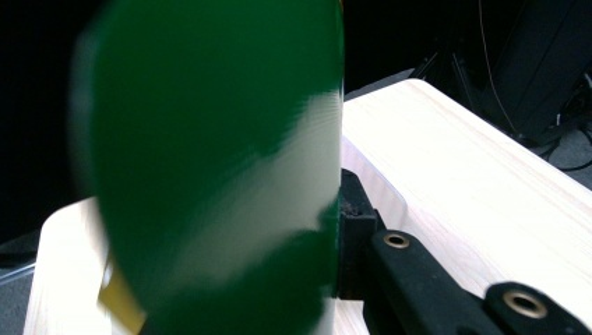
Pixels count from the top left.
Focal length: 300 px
- what depth is the spot at (513, 134) at
Options: 120.5 cm | 73.8 cm
- 120.5 cm
- is the camera less than 70 cm away from the spot at (440, 18)
Options: No | Yes
- No
- Depth to the spot at (469, 59), please.
Options: 221.8 cm | 120.5 cm
- 120.5 cm
- Quick one: the spot at (384, 50) or the spot at (542, 173), which is farther out from the camera?
Options: the spot at (384, 50) | the spot at (542, 173)
- the spot at (384, 50)
- What's the z-distance of the spot at (430, 176) from the camera?
Options: 37.6 cm | 18.2 cm
- 37.6 cm
- So how far away from us is the spot at (377, 140) in this picture?
Options: 43.0 cm | 23.4 cm
- 43.0 cm
- Q: distance between the spot at (377, 140) and the spot at (542, 173)?
Options: 11.2 cm | 19.7 cm
- 19.7 cm
